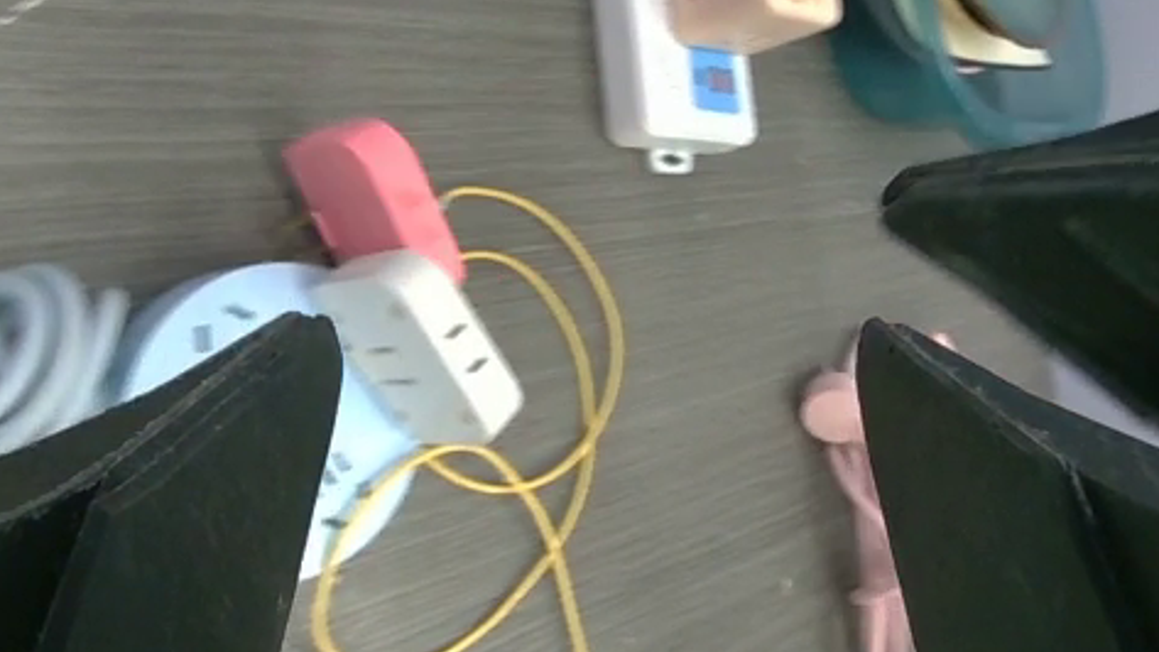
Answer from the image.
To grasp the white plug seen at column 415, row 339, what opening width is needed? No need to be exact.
The physical width of the white plug seen at column 415, row 339 comes out to 7 centimetres.
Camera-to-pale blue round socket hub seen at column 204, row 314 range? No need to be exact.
From the lens, the pale blue round socket hub seen at column 204, row 314 is about 29 centimetres away.
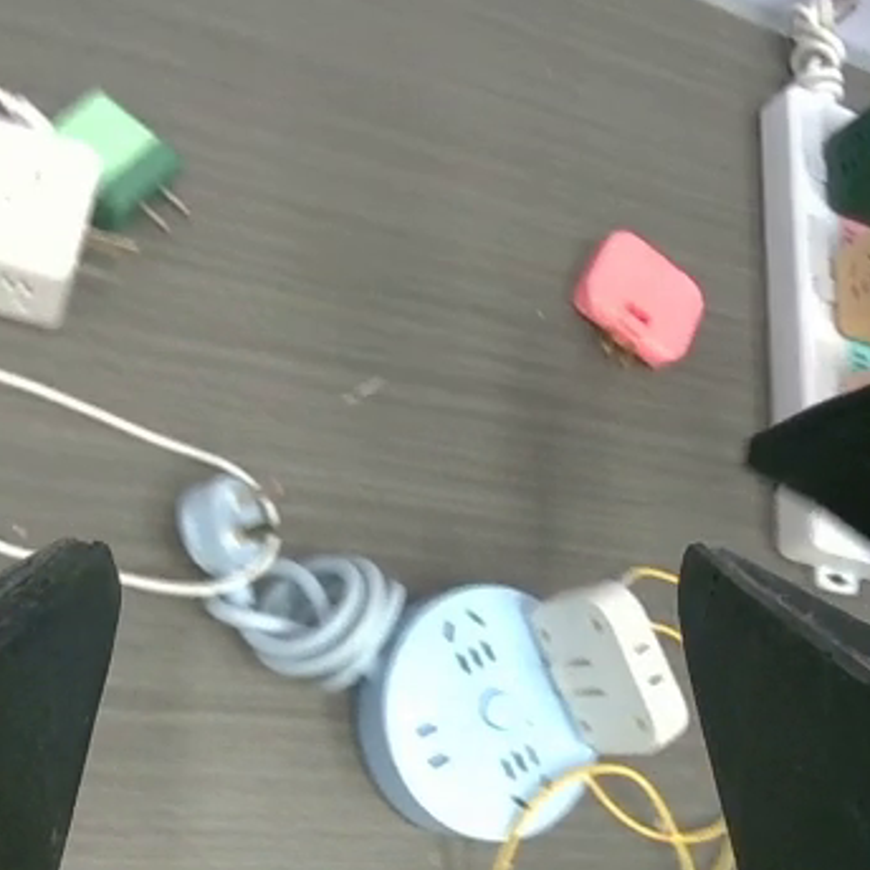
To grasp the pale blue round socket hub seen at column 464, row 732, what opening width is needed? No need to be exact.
The physical width of the pale blue round socket hub seen at column 464, row 732 comes out to 8 centimetres.
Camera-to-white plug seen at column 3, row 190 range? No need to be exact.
From the lens, the white plug seen at column 3, row 190 is about 35 centimetres away.
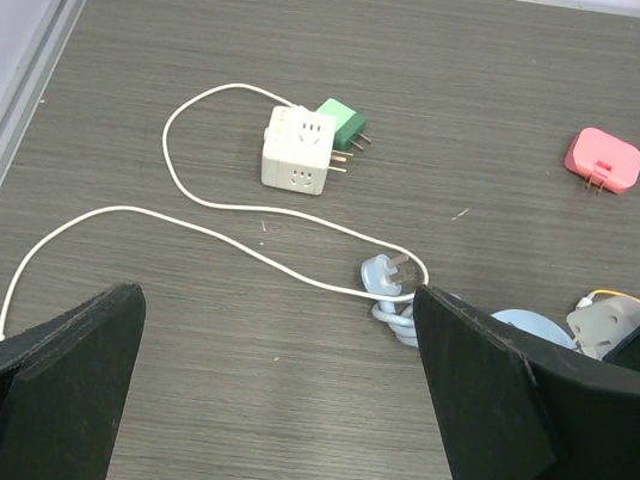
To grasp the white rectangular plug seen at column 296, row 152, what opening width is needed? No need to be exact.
The physical width of the white rectangular plug seen at column 296, row 152 comes out to 6 centimetres.
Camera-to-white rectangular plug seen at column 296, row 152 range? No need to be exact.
From the lens, the white rectangular plug seen at column 296, row 152 is about 39 centimetres away.
